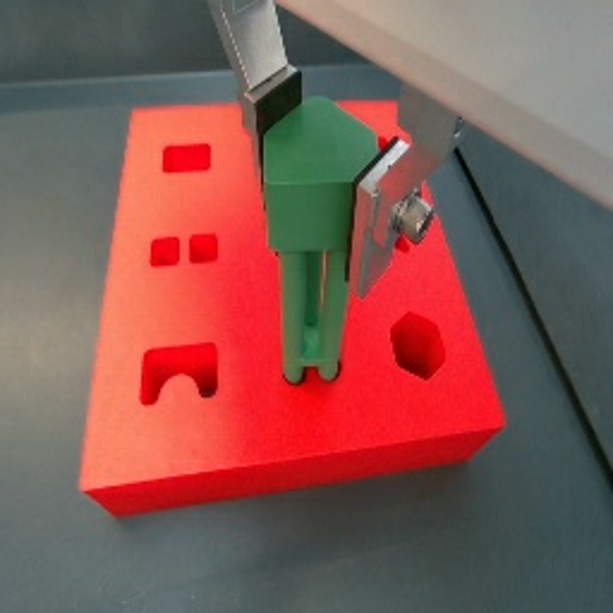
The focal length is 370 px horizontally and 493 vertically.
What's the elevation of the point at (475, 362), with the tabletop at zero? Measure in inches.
It's 2.0 in up.

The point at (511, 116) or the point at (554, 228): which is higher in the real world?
The point at (511, 116) is higher.

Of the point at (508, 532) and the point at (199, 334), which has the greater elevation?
It's the point at (199, 334).

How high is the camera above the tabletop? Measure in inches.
The camera is at 9.7 in.

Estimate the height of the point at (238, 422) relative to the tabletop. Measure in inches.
Its height is 2.0 in.

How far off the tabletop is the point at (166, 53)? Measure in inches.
It's 0.7 in up.

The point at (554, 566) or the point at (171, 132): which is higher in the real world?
It's the point at (171, 132).

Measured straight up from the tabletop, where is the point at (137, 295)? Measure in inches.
It's 2.0 in up.

